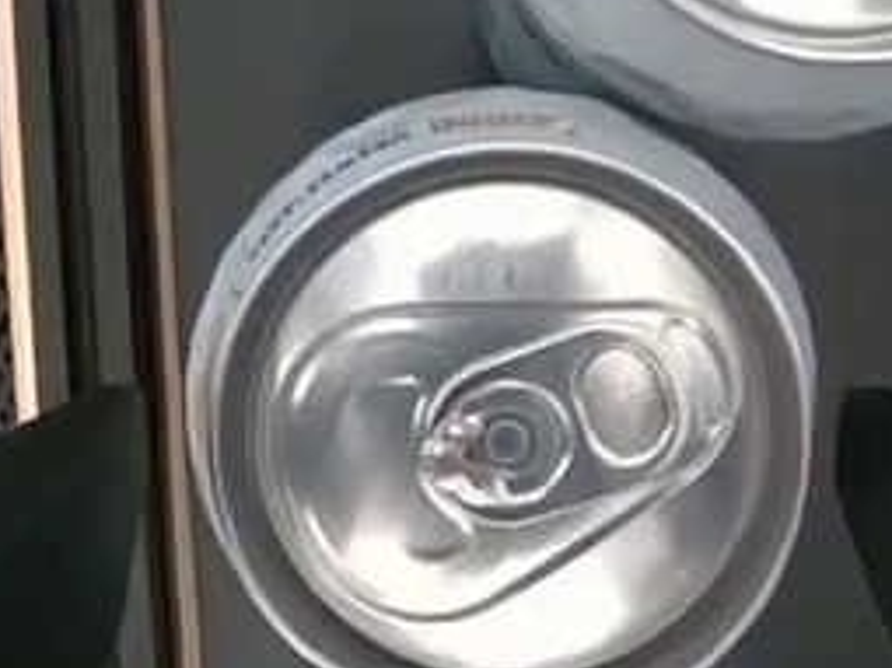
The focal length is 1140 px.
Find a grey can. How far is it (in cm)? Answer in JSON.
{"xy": [501, 375], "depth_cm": 9.4}
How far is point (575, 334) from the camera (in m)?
0.093
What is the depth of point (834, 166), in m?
0.216
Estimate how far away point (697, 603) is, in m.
0.097
